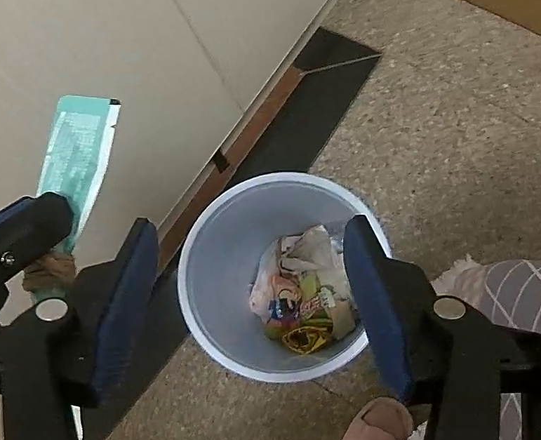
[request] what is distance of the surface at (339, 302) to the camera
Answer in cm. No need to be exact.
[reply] 65 cm.
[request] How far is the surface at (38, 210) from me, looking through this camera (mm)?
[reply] 141 mm.
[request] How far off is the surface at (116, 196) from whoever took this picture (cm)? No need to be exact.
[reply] 59 cm.
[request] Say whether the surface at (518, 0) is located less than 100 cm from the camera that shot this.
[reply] Yep.
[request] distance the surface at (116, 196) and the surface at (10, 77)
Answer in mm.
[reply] 269 mm.
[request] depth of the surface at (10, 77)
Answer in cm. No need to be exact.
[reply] 35 cm.
